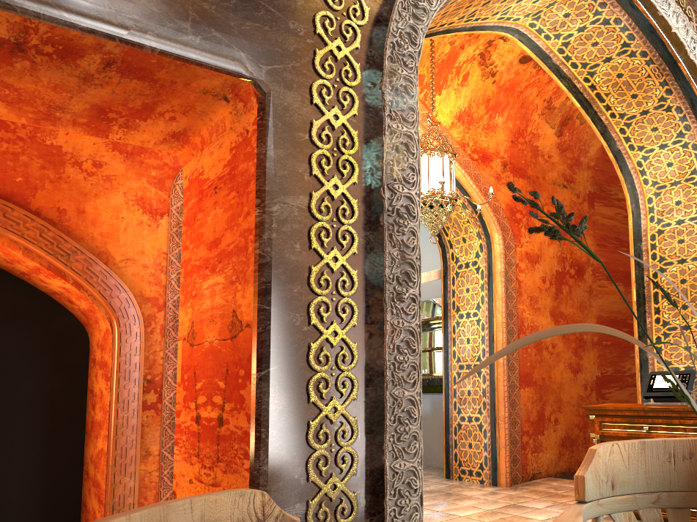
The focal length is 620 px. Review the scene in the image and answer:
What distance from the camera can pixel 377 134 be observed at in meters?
3.23

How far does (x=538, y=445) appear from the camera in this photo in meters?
7.72

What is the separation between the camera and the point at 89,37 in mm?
2685

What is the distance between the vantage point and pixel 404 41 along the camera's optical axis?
3277 millimetres

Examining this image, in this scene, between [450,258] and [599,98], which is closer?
[599,98]

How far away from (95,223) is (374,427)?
3616mm

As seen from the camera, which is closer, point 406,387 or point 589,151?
point 406,387

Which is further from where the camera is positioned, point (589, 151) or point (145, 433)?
point (589, 151)

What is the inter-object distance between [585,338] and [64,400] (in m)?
6.28

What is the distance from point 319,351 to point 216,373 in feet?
1.84

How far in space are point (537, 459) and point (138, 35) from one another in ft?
22.5

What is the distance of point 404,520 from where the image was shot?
285cm

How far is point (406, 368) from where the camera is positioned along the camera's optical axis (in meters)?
2.98

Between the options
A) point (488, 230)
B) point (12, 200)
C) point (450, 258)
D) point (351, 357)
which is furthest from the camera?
point (450, 258)

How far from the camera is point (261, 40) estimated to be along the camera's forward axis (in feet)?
9.83

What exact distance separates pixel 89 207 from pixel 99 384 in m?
1.47

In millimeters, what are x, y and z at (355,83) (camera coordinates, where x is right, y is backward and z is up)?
(31, -3196, 870)

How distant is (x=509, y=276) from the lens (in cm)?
789

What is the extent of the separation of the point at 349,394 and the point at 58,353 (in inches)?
160

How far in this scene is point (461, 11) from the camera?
4.54 metres

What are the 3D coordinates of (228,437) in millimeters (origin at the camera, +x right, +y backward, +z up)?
(-513, -2942, -795)

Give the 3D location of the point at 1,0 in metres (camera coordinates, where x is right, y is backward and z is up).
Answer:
(-1.17, -2.53, 0.88)

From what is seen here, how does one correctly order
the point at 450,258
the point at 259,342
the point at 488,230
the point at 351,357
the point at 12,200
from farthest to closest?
the point at 450,258 > the point at 488,230 > the point at 12,200 > the point at 351,357 > the point at 259,342
